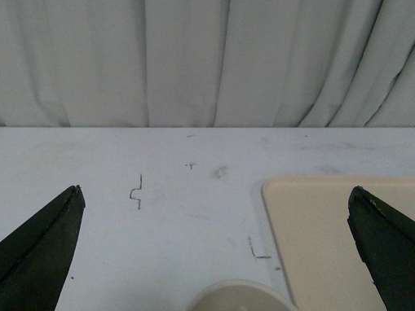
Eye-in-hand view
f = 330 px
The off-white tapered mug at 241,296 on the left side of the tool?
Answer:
no
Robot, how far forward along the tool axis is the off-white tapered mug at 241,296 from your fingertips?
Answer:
about 74 millimeters
